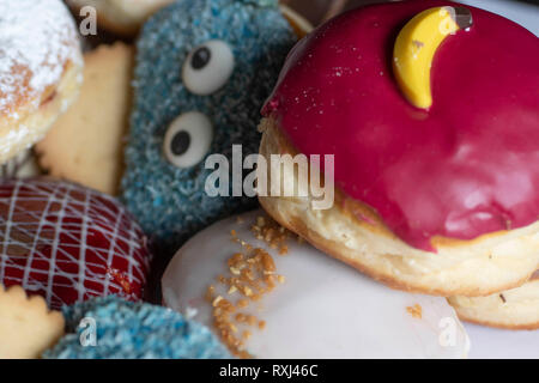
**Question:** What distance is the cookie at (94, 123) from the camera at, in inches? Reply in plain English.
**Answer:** The cookie at (94, 123) sits 12.6 in from the camera.

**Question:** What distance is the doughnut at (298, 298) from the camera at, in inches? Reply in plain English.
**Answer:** Measured from the camera, the doughnut at (298, 298) is 9.3 in away.

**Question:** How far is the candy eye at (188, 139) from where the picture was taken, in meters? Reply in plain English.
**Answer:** The camera sees the candy eye at (188, 139) at a depth of 0.286 m.

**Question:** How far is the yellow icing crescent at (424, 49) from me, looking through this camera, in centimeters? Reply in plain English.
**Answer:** The yellow icing crescent at (424, 49) appears at a camera distance of 22.8 cm.

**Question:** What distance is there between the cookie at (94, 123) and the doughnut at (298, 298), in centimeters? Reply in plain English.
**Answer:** Going straight from the cookie at (94, 123) to the doughnut at (298, 298) covers 12.0 cm.

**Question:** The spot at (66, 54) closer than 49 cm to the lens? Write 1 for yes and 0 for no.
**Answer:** 1

